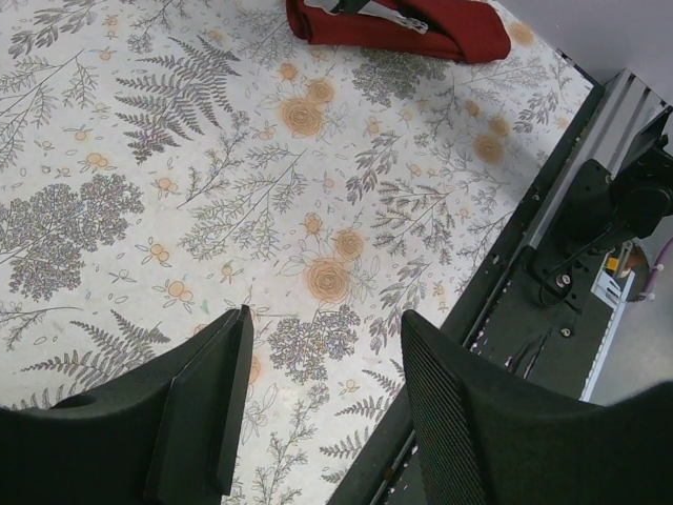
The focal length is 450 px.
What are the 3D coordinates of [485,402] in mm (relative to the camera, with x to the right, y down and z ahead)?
(23, 23, 71)

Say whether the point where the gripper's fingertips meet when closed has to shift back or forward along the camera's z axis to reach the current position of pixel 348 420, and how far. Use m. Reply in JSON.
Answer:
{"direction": "forward", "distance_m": 0.217}

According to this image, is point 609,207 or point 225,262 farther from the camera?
point 609,207

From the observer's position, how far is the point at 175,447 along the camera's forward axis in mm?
77

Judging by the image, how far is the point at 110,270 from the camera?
13.71 inches

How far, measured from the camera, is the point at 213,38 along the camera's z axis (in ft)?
1.498

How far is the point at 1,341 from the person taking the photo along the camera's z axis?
1.015 feet

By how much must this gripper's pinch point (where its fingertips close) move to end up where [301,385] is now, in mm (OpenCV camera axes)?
(-24, 87, 215)

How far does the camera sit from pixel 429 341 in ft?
0.362

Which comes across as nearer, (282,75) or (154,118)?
(154,118)

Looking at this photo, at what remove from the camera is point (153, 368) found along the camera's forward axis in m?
0.092

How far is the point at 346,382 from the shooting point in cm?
37.6

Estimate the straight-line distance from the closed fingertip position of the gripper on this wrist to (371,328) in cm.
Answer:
25.7

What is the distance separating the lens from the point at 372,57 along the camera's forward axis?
51.7 centimetres

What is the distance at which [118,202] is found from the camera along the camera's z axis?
1.210ft

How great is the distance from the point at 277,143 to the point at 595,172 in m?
0.389

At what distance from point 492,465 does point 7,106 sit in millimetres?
449

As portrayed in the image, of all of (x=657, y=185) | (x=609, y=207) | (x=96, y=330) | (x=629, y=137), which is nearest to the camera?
(x=96, y=330)

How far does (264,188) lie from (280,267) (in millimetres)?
77

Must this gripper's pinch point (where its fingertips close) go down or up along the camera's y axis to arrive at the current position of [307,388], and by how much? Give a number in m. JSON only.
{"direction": "down", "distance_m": 0.090}

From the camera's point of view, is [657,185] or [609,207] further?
[609,207]

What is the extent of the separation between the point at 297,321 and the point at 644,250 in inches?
17.19

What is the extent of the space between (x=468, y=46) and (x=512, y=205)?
0.654 feet

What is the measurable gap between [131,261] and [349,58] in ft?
1.055

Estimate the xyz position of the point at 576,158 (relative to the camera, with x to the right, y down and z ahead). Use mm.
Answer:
(297, -116, 560)

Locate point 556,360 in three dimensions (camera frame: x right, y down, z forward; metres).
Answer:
(0.216, 0.106, 0.444)

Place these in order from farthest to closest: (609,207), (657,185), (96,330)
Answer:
(609,207)
(657,185)
(96,330)
